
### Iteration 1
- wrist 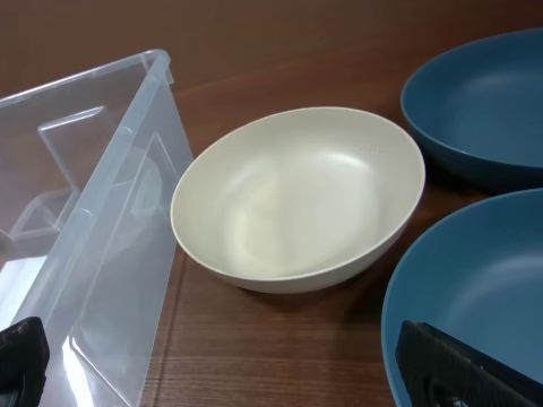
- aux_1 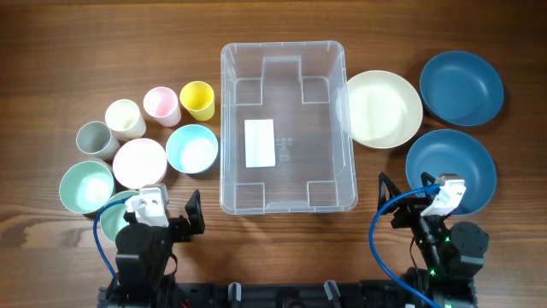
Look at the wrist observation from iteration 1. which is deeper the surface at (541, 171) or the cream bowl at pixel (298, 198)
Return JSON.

{"estimate": "cream bowl at pixel (298, 198)"}


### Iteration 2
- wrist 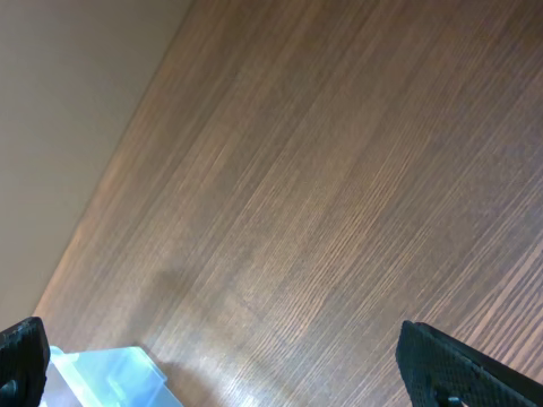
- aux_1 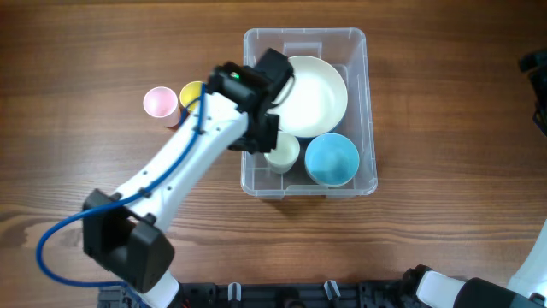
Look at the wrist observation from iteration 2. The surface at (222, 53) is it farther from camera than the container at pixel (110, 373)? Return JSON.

{"estimate": true}

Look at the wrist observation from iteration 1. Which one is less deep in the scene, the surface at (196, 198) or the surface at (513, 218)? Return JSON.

{"estimate": "surface at (513, 218)"}

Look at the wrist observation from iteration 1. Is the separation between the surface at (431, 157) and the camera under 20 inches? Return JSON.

{"estimate": true}

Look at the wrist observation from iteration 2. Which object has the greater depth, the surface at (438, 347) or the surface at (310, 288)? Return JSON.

{"estimate": "surface at (310, 288)"}

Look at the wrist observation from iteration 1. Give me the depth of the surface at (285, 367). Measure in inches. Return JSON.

{"estimate_in": 9.3}

